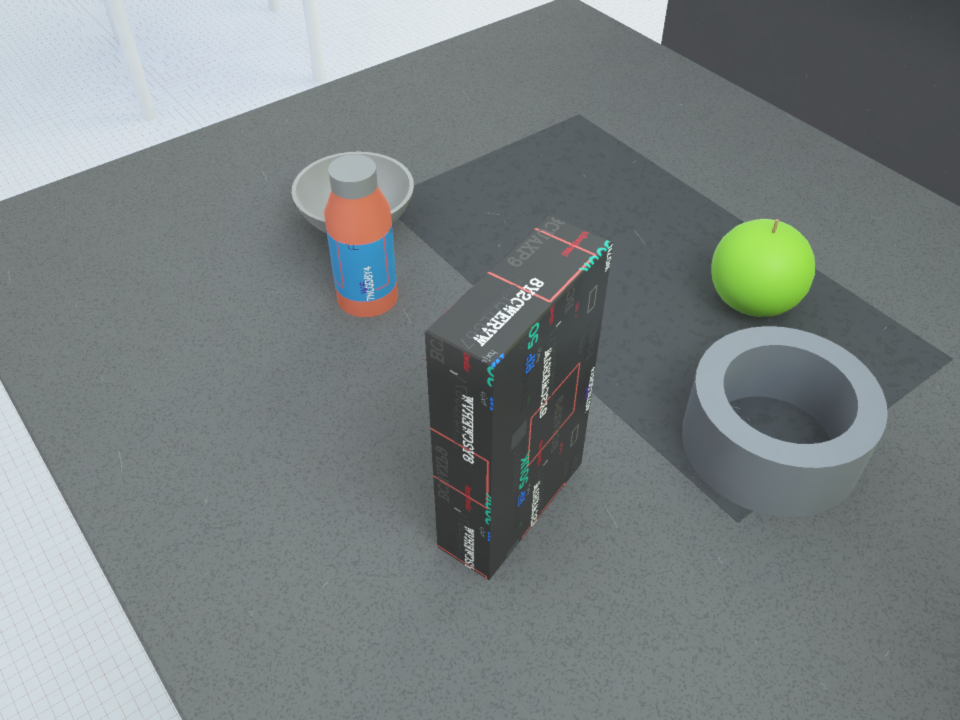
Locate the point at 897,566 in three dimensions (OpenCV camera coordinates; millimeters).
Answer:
(231, 114, 494)

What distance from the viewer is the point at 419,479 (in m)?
0.533

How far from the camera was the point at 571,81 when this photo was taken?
84.7cm

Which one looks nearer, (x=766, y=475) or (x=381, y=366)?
(x=766, y=475)

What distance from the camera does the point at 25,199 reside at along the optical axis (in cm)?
71.9

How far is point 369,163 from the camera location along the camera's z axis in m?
0.566

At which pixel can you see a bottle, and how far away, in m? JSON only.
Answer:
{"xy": [360, 238], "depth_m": 0.576}

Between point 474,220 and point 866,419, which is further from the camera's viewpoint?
point 474,220

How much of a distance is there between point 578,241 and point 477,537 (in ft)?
0.531

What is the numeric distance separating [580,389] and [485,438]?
0.302ft

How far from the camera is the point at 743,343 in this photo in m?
0.544

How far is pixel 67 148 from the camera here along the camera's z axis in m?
1.839

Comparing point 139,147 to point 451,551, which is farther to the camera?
point 139,147

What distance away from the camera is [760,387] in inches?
22.50

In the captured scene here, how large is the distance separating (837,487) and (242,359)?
380mm

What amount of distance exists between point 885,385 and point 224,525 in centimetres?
42.5

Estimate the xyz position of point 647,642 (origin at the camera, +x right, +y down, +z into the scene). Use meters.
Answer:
(0.087, 0.147, 0.463)

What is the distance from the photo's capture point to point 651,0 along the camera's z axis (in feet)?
7.559
